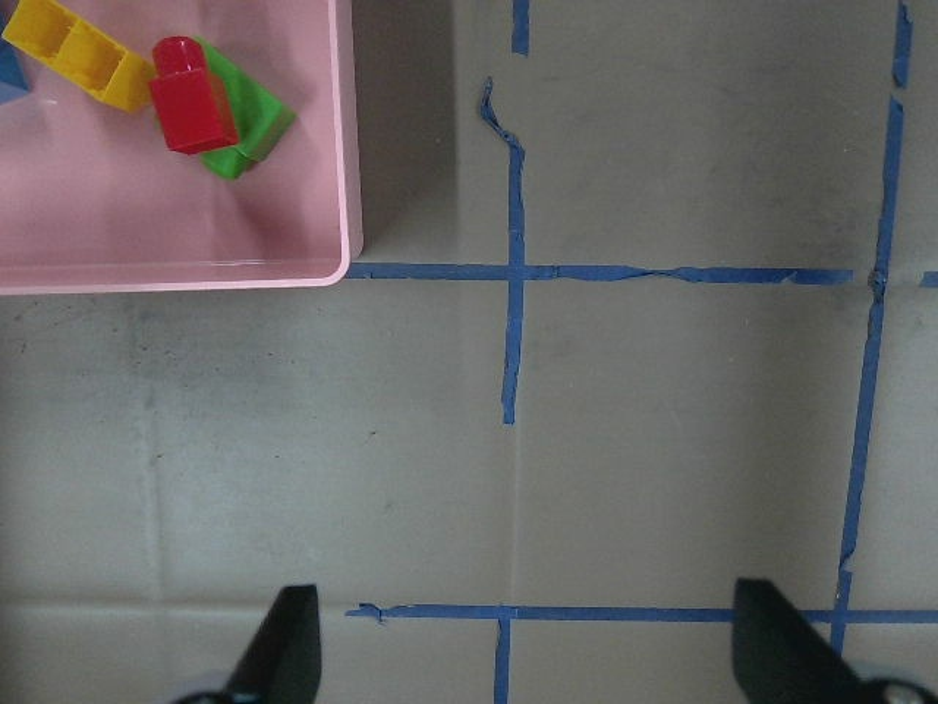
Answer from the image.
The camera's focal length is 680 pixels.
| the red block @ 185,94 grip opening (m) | 0.037 |
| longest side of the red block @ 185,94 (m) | 0.062 |
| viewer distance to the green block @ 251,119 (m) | 0.398 |
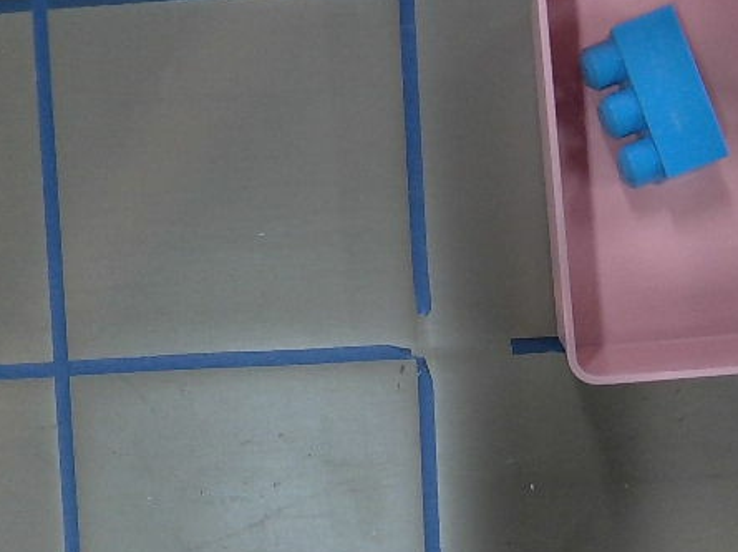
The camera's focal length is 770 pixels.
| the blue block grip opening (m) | 0.060 |
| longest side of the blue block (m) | 0.094 |
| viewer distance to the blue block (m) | 0.449 |
